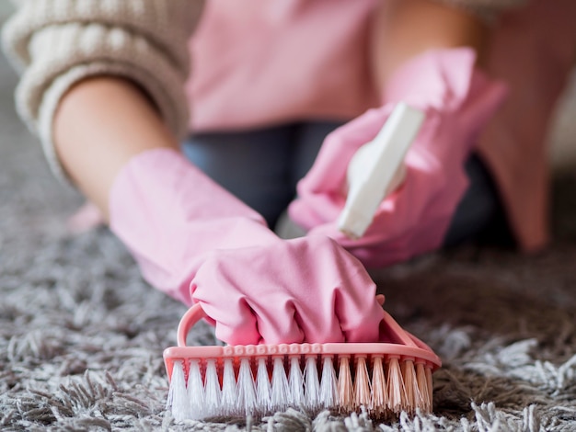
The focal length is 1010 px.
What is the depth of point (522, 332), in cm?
71.8
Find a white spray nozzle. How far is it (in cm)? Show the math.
Position in the image: (378, 169)
Endpoints: (345, 233), (410, 107)
Size in pixels = √((410 - 345)² + (233 - 107)²) = 142 px
Physical size ≈ 8.9 cm
Depth = focal length × physical size / size in pixels = 1010 × 8.9 / 142 = 63.3 cm
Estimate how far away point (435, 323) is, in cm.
74.1
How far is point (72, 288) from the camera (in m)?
0.82
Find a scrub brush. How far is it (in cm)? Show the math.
Position in the image: (299, 376)
Endpoints: (169, 379), (440, 365)
Size in pixels = √((440 - 169)² + (379 - 365)²) = 271 px
Physical size ≈ 14.7 cm
Depth = focal length × physical size / size in pixels = 1010 × 14.7 / 271 = 54.8 cm
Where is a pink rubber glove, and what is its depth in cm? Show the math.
Position in the image: (236, 259)
Endpoints: (113, 189), (376, 338)
Size in pixels = √((376 - 113)² + (338 - 189)²) = 302 px
Physical size ≈ 17.0 cm
Depth = focal length × physical size / size in pixels = 1010 × 17.0 / 302 = 56.9 cm
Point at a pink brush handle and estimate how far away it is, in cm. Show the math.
Position in the image: (386, 320)
Endpoints: (180, 322), (431, 349)
Size in pixels = √((431 - 180)² + (349 - 322)²) = 252 px
Physical size ≈ 14.2 cm
Depth = focal length × physical size / size in pixels = 1010 × 14.2 / 252 = 56.9 cm
